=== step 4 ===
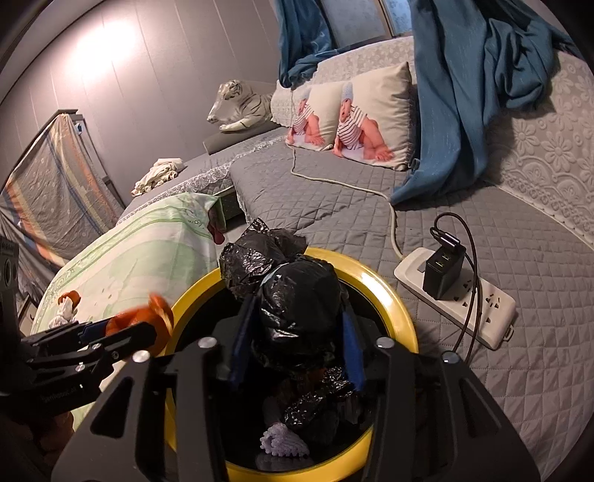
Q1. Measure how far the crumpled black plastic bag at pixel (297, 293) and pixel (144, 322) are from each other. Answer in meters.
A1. 0.116m

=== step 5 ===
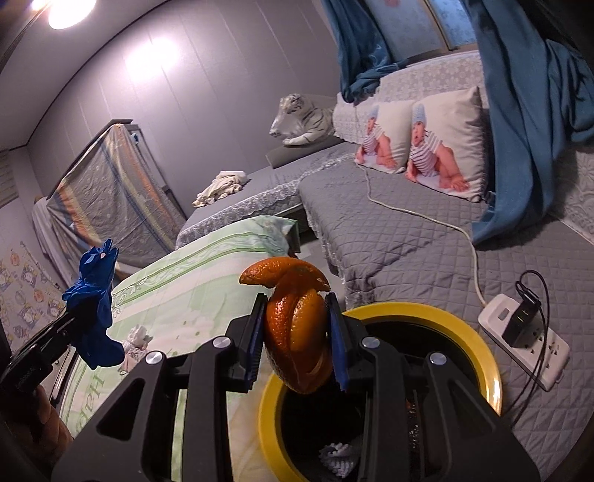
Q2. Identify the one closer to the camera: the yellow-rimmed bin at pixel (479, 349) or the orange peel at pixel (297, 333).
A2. The orange peel

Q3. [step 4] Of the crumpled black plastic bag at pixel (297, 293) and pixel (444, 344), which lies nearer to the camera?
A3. The crumpled black plastic bag at pixel (297, 293)

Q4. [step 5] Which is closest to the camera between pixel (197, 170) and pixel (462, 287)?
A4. Pixel (462, 287)

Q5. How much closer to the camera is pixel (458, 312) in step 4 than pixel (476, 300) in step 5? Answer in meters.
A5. 0.079m

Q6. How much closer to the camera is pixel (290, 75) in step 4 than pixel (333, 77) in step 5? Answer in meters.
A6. 0.568m

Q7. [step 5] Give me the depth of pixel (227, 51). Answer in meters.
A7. 1.638m

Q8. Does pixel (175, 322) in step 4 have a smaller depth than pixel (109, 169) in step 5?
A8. Yes

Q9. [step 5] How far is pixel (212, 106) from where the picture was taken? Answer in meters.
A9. 1.891m

